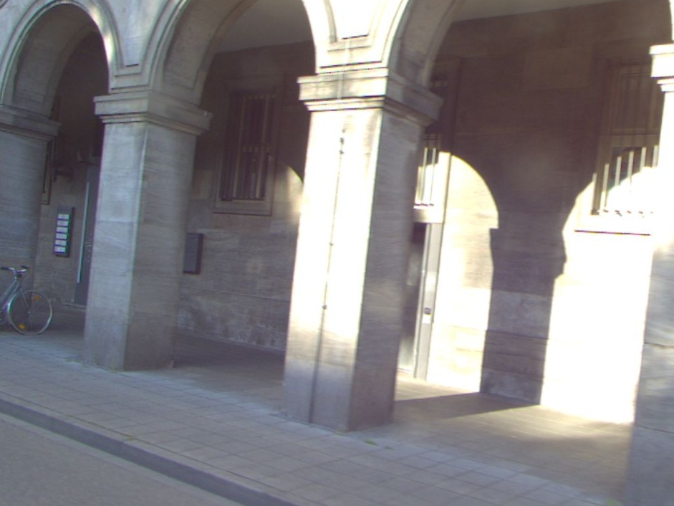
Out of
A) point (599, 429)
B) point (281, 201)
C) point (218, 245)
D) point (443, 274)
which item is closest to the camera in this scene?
point (599, 429)

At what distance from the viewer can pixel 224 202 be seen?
44.9ft

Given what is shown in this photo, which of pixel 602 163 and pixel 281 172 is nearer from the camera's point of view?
pixel 602 163

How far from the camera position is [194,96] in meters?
9.73

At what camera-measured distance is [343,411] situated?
6.71 meters

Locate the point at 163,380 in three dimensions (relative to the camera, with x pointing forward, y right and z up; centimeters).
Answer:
(883, -201, -147)

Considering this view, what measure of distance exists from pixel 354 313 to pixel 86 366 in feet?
14.0

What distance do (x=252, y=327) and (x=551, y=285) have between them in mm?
5748

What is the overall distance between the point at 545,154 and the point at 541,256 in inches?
52.9

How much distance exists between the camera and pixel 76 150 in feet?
56.2

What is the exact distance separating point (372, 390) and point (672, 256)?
10.5 feet

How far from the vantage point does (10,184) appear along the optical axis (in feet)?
38.9

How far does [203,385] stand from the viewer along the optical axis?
8673 millimetres

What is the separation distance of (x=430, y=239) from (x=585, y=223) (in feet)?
7.88

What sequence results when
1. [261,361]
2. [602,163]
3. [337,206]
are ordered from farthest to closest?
[261,361]
[602,163]
[337,206]

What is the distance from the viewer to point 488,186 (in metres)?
9.90

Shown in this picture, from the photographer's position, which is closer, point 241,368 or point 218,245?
point 241,368

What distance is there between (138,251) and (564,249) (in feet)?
17.6

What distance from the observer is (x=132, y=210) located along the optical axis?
9318 mm

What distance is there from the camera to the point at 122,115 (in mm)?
9512

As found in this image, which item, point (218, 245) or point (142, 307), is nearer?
point (142, 307)

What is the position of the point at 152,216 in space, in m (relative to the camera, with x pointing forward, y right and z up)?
(9.35, -2.21, 0.42)

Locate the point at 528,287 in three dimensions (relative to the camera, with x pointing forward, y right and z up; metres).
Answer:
(9.28, 2.59, -0.43)
